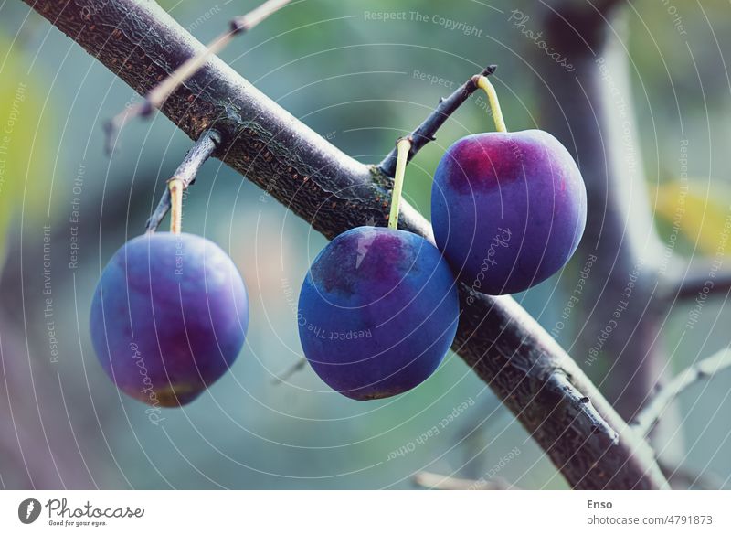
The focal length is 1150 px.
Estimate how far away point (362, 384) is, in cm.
20.3
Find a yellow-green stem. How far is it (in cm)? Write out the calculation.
Location: (398, 179)
Edge pixels: (392, 228), (404, 137)
Size in pixels = √((404 - 392)² + (228 - 137)²) = 92 px
True size ≈ 1.7 cm
Depth = focal length × true size / size in pixels = 1150 × 1.7 / 92 = 21.2 cm
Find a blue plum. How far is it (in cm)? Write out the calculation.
Location: (168, 316)
Edge pixels: (148, 402), (188, 234)
Size in pixels = √((188 - 148)² + (402 - 234)²) = 173 px
True size ≈ 2.9 cm
Depth = focal length × true size / size in pixels = 1150 × 2.9 / 173 = 19.3 cm
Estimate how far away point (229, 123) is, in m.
0.211
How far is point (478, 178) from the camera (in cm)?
20.8
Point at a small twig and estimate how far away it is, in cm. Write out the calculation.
Location: (435, 121)
Edge pixels: (383, 172), (496, 65)
Size in pixels = √((496 - 383)² + (172 - 65)²) = 156 px
True size ≈ 2.9 cm
Depth = focal length × true size / size in pixels = 1150 × 2.9 / 156 = 21.4 cm
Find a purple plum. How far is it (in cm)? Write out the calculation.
Location: (376, 313)
Edge pixels: (351, 397), (402, 230)
Size in pixels = √((402 - 351)² + (397 - 230)²) = 175 px
True size ≈ 3.1 cm
Depth = focal length × true size / size in pixels = 1150 × 3.1 / 175 = 20.4 cm
